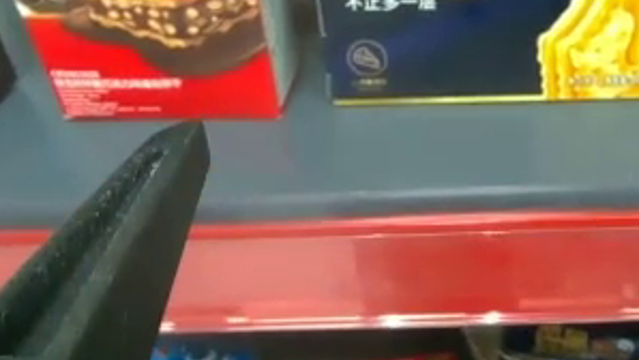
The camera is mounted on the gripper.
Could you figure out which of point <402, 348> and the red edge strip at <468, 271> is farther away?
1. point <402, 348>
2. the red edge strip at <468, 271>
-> 1. point <402, 348>
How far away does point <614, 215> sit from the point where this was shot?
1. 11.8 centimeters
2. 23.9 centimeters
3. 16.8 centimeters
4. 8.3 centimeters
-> 2. 23.9 centimeters
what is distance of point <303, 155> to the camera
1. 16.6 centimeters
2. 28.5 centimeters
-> 2. 28.5 centimeters
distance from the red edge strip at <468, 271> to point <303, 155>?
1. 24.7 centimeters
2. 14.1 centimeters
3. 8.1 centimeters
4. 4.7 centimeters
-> 3. 8.1 centimeters
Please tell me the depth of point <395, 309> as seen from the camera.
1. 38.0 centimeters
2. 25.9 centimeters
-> 2. 25.9 centimeters
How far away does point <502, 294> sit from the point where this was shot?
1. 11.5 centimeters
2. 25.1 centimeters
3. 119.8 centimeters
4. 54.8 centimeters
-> 2. 25.1 centimeters
